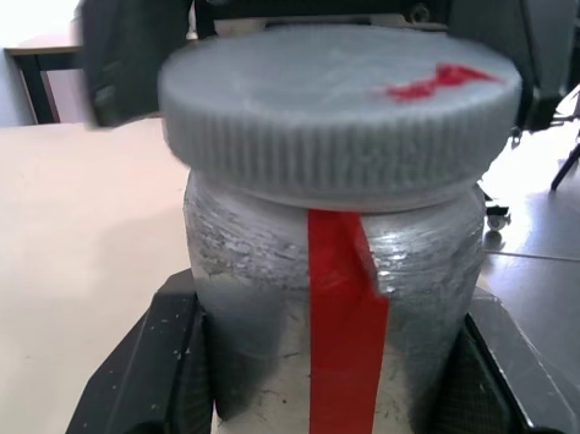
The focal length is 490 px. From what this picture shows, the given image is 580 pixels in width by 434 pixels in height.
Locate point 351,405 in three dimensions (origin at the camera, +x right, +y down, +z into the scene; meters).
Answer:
(0.009, 0.027, 0.067)

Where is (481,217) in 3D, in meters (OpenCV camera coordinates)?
(0.026, 0.000, 0.067)

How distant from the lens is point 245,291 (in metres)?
0.063

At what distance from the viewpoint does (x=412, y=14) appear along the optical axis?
0.411 feet

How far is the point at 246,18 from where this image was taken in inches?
5.12

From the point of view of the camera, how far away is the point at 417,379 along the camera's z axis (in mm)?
68

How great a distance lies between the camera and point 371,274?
5.9 cm

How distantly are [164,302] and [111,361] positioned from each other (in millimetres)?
12

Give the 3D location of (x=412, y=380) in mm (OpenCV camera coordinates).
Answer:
(18, 23, 68)

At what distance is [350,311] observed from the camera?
6.0cm

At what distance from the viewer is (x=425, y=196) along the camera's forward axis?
0.057 meters

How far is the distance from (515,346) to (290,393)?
0.032m

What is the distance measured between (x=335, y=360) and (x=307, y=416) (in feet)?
0.039

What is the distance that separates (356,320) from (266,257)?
0.014 meters

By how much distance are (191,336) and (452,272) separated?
3.7cm

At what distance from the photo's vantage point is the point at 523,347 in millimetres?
66

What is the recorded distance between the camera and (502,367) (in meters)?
0.062
